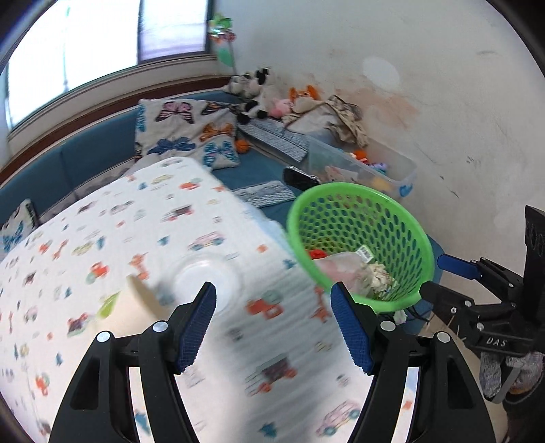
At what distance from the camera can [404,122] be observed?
26.38 inches

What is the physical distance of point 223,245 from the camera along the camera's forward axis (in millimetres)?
294

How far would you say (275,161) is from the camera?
3.632ft

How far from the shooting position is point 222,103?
1061 mm

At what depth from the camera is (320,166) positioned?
821 millimetres

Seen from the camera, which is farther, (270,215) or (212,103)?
(212,103)

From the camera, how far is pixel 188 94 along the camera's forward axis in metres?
1.07

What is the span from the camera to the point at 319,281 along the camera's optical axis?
0.25m

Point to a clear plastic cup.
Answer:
(209, 277)

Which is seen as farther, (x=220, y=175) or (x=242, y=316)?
(x=220, y=175)

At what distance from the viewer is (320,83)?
88.9 centimetres

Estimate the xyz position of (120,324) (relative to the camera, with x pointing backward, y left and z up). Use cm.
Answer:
(-13.9, 13.6, -8.3)

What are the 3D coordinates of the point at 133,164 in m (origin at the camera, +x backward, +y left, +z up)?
(-0.933, 0.768, 0.374)

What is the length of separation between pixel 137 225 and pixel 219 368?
0.27m

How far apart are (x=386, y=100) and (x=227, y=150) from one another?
32.80 inches

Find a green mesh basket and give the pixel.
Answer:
(358, 201)

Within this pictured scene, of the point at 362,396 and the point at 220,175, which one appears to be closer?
the point at 362,396

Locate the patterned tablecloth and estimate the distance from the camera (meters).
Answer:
(102, 239), 0.278 meters

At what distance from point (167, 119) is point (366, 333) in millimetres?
1171

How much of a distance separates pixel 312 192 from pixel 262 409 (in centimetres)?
33.9
